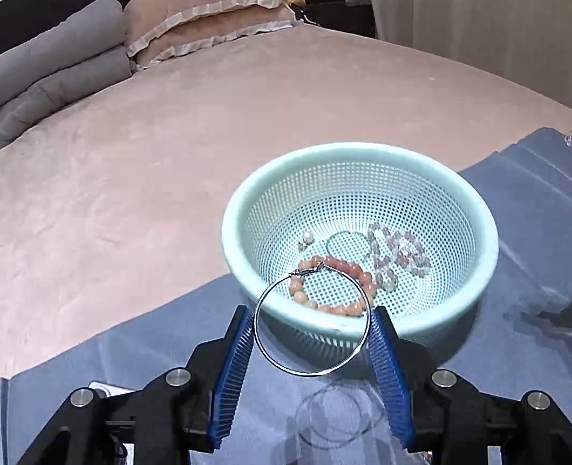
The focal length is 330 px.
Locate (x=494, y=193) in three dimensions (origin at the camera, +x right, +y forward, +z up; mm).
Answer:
(249, 344, 48)

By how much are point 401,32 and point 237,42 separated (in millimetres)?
853

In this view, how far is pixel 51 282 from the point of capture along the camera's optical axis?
13.23 inches

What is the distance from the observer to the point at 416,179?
297 millimetres

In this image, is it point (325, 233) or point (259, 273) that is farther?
point (325, 233)

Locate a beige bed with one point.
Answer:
(94, 204)

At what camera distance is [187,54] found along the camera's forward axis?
108.1 cm

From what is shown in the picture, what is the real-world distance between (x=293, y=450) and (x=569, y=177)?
0.479 m

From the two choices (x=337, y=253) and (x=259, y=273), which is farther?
(x=337, y=253)

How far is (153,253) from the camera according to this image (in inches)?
13.54

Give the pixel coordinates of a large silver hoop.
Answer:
[265, 350]

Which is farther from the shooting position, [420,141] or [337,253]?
[420,141]

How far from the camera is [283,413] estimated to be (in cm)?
21.6

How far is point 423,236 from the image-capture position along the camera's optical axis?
308 mm

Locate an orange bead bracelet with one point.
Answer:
(353,270)

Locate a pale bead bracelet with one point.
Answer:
[402, 248]

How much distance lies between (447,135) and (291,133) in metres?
0.238

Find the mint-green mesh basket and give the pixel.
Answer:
[487,253]

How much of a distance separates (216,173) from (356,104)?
284mm

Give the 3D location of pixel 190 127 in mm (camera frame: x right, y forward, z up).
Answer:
(-174, 567, 189)

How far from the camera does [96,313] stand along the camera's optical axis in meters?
0.294

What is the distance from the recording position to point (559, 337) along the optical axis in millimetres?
210
